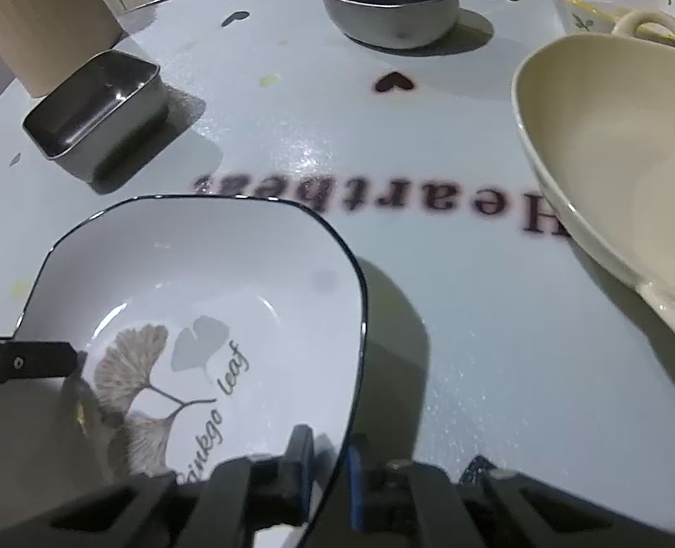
For the surface at <40, 197> versus the surface at <526, 215>, the deeper object is the surface at <40, 197>.
The segment joining the surface at <276, 33> and the white square bowl seen at <206, 267> has a length of 0.272 m.
The surface at <392, 123> and the surface at <526, 215> sit about 0.104 m from each other.
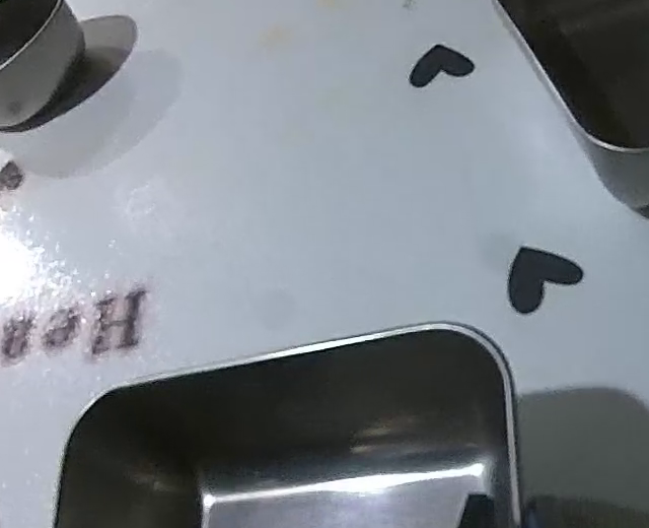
For the surface at <163, 303> versus the surface at <513, 360>, the deeper object is the surface at <163, 303>.
The segment joining the surface at <513, 360> and the surface at <56, 185> has a length of 0.250 m.
The surface at <627, 312> and the surface at <206, 184> sit about 0.184 m from each other.
